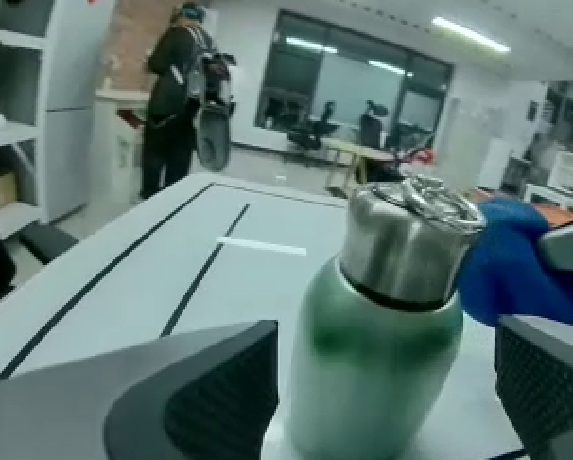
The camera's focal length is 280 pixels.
Which of these two is further from the camera: the spot at pixel (502,14), the bottle at (369,322)?
spot at pixel (502,14)
Guess how far the spot at pixel (333,133) is from the lens. Use centimeters. Number only.
452.6
Measure the bottle at (369,322) to the spot at pixel (502,14), straight line. Use centimeters. Number only.
429.3
Compare the depth of the spot at pixel (558,358) and the spot at pixel (451,265); which is closer to the camera?
spot at pixel (558,358)
How far is the spot at pixel (471,292) from where the picture was taken in centimeters? Number only.
16.1
How much is the distance from the spot at pixel (333,133) to the spot at pixel (558,358) in centimeters? Number only.
480.7
How far off is the spot at pixel (451,265) from the spot at pixel (295,40) in centimeters? Number only.
526.8
